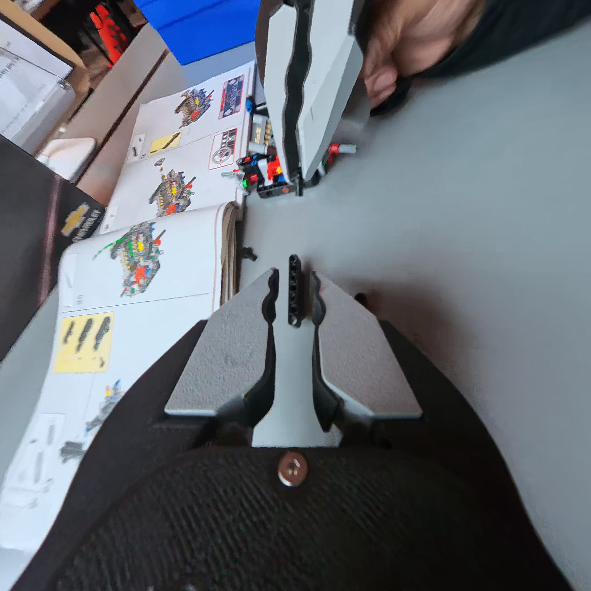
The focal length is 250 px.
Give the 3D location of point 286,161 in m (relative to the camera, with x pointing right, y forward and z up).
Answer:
(-0.005, 0.150, 0.081)

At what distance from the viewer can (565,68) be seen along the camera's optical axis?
0.629 feet

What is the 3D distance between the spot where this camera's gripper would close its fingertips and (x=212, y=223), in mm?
101

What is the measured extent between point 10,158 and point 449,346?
0.413 meters

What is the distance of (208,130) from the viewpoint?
0.312 meters

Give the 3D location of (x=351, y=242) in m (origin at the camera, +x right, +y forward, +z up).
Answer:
(0.044, 0.193, 0.042)

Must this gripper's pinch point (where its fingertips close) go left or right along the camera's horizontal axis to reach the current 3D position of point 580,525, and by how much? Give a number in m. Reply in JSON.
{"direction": "right", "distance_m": 0.121}

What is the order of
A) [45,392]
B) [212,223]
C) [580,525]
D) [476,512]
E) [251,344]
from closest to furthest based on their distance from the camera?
[476,512] → [251,344] → [580,525] → [212,223] → [45,392]

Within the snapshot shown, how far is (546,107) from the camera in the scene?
18.4 centimetres

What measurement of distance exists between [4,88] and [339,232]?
462 mm

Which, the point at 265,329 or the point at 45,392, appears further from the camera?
the point at 45,392

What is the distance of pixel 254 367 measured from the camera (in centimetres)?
7.6

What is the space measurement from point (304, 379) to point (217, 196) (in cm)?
20.3

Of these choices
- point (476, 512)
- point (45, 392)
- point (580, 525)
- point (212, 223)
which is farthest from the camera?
point (45, 392)

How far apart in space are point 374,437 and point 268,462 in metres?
0.030

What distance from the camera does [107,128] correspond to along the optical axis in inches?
16.76

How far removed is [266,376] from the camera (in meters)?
0.075

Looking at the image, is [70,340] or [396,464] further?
[70,340]

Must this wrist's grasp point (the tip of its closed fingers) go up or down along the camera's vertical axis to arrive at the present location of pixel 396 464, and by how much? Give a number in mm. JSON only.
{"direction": "down", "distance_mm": 49}

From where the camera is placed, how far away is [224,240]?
209 millimetres

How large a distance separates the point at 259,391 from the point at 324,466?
0.090ft

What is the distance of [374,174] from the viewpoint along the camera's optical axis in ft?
0.693

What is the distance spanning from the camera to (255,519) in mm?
43

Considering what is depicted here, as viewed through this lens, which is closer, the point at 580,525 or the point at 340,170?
the point at 580,525

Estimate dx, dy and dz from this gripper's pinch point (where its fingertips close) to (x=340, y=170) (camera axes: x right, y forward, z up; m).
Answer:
(0.041, 0.072, 0.099)

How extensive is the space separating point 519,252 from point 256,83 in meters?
0.363

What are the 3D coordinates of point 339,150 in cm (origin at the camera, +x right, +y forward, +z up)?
(3.8, 21.4, 12.5)
